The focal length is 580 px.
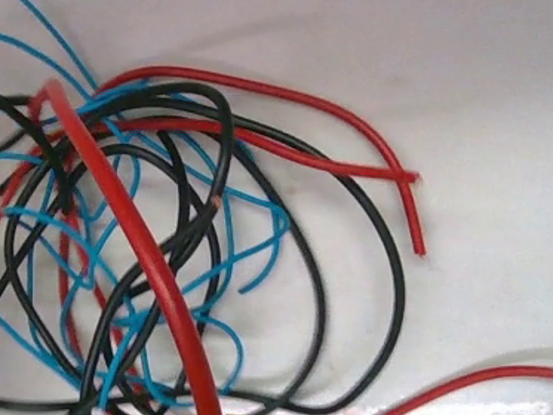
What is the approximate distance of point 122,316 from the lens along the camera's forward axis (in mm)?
193

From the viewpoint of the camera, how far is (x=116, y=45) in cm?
19.4

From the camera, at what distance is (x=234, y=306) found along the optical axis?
0.642 feet

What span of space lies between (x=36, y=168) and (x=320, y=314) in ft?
0.360

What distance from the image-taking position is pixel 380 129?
18.1 cm

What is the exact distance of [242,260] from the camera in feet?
0.635

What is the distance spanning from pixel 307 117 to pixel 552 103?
0.221 ft

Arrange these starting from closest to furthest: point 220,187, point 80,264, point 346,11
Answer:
point 220,187 → point 346,11 → point 80,264

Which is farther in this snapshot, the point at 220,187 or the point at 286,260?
the point at 286,260

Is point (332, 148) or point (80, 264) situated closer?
point (332, 148)

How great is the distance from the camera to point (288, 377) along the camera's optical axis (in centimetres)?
19.4

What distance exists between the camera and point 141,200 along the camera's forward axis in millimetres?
199

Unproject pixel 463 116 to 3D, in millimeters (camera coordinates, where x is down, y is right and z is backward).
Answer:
(-26, 53, -176)

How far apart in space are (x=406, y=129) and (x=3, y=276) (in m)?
0.152

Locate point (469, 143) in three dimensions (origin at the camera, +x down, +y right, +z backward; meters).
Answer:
(-0.018, 0.055, -0.176)

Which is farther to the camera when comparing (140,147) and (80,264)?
(80,264)

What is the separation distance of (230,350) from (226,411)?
22mm

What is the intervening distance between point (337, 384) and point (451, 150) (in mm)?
82

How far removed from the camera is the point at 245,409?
197 millimetres

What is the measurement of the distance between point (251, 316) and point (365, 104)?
0.077 metres

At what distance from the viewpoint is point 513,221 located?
176 mm

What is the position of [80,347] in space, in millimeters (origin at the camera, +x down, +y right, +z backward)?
(53, -73, -209)

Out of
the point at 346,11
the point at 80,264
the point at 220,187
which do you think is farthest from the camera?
the point at 80,264
